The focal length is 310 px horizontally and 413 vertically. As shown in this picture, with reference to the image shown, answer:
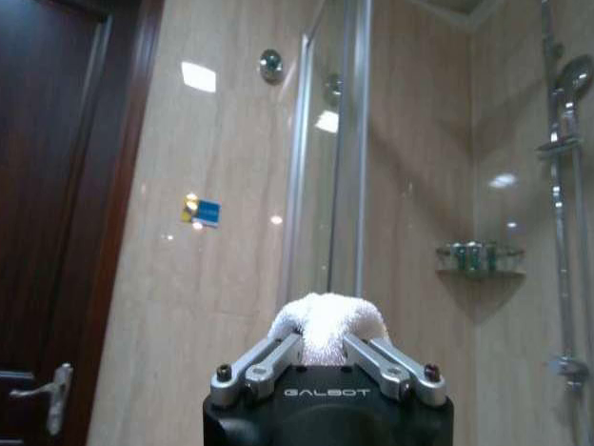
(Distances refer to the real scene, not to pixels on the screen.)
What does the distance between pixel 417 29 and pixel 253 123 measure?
3.000ft

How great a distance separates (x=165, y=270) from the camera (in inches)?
38.50

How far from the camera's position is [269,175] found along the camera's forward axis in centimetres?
112.9

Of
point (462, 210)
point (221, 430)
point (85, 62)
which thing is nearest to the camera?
point (221, 430)

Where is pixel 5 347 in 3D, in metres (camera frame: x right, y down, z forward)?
(-0.853, 0.273, 0.909)

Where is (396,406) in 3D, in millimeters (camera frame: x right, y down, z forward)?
(40, 55, 122)

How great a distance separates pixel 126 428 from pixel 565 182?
4.949 feet

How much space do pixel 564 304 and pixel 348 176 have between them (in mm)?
815

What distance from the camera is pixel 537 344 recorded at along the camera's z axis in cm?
105.6

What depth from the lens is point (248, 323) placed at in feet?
3.351

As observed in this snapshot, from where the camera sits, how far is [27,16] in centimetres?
106.7

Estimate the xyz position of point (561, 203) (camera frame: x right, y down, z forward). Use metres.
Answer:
(0.896, -0.049, 1.031)

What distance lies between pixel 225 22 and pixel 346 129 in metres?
0.683

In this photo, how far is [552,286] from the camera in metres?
1.040

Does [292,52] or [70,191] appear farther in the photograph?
[292,52]

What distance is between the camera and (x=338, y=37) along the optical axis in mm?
932

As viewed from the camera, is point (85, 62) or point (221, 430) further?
point (85, 62)

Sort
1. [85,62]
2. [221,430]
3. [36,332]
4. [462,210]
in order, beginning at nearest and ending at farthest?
[221,430]
[36,332]
[85,62]
[462,210]

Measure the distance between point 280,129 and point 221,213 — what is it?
0.331 meters

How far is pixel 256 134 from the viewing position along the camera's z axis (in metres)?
1.139

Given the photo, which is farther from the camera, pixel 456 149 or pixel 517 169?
pixel 456 149

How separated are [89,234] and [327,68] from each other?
0.889 metres

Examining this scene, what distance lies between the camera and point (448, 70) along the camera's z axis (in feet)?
4.917
